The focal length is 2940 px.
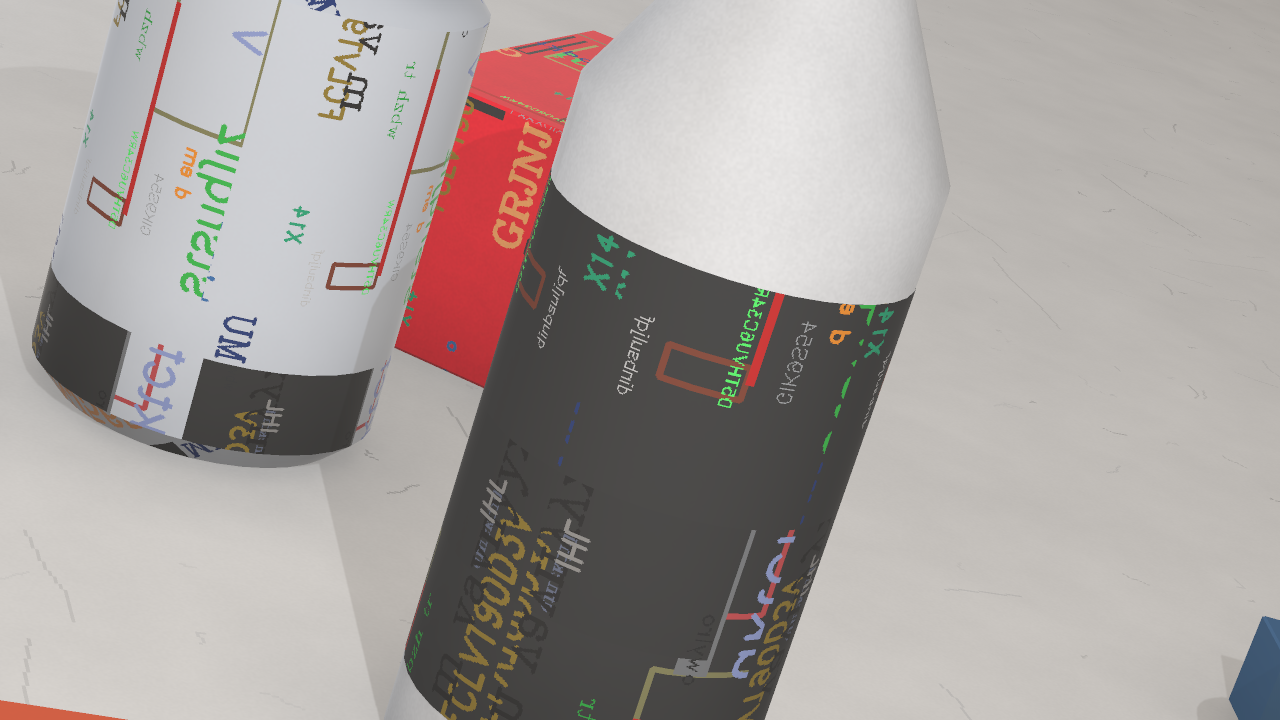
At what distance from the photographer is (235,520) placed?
60.1cm

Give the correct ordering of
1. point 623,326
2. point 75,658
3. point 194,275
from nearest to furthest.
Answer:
point 623,326, point 75,658, point 194,275

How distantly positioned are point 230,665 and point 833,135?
15.6 centimetres

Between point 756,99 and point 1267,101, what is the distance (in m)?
0.998

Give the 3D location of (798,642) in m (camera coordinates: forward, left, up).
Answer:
(0.630, -0.034, -0.060)

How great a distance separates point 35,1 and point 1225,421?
0.391m

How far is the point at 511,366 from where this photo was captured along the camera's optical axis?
50.1 centimetres

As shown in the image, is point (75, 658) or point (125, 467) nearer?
point (75, 658)

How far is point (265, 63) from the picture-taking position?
590 mm

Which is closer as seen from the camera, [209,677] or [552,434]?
[552,434]

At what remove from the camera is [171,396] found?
0.613 m

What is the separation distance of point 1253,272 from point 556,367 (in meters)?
0.636

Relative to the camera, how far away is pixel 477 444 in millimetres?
510

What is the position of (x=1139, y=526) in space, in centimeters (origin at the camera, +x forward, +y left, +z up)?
(77.0, -13.1, -4.4)

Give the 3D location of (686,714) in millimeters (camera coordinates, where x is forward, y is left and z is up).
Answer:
(504, -8, -61)

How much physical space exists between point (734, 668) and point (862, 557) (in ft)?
0.610

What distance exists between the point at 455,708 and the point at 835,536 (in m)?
0.202

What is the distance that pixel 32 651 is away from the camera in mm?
522

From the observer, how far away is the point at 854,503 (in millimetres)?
721

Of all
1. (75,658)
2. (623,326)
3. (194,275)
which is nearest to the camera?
(623,326)

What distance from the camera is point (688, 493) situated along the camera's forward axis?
19.19 inches

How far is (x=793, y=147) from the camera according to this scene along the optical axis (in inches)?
18.56

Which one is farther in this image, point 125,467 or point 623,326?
point 125,467
